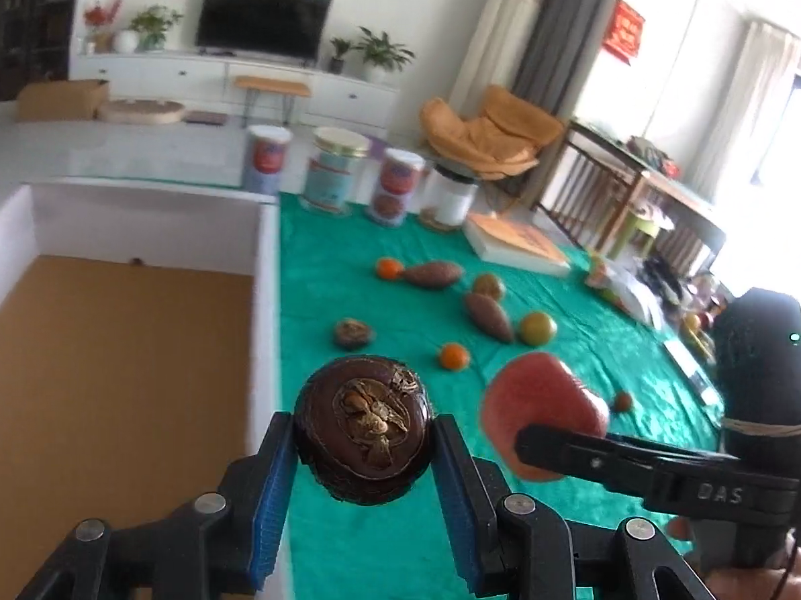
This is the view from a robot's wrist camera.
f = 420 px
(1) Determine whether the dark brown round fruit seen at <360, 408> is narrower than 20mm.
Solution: No
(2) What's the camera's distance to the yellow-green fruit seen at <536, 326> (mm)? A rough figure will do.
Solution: 523mm
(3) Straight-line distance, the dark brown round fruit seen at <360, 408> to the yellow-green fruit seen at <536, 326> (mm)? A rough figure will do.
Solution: 474mm
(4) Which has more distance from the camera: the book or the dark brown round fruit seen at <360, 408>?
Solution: The book
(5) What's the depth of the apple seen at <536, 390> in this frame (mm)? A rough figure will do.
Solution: 191mm
